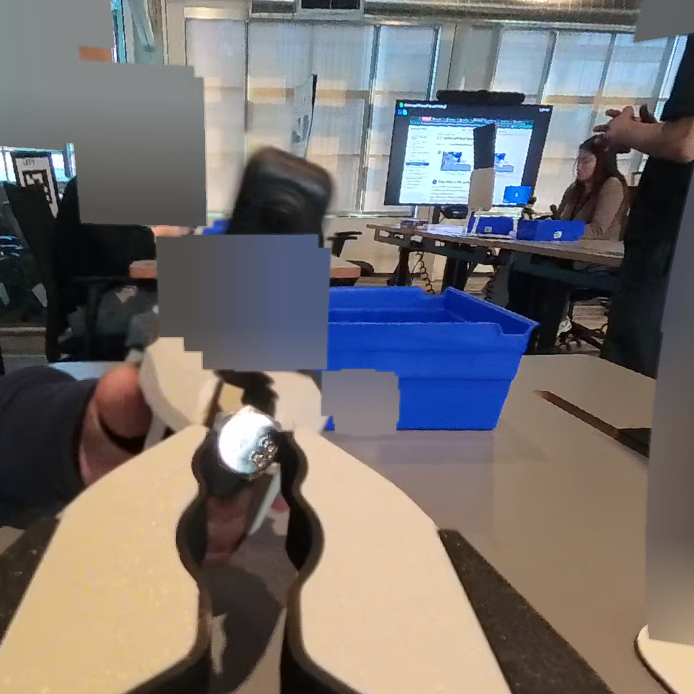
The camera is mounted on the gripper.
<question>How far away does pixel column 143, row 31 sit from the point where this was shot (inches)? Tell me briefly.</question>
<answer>Somewhere near 208.3 in.</answer>
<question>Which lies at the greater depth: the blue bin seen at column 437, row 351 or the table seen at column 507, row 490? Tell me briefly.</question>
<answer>Probably the blue bin.</answer>
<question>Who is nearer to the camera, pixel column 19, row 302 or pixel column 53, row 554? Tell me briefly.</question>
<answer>The nearer one is pixel column 53, row 554.</answer>
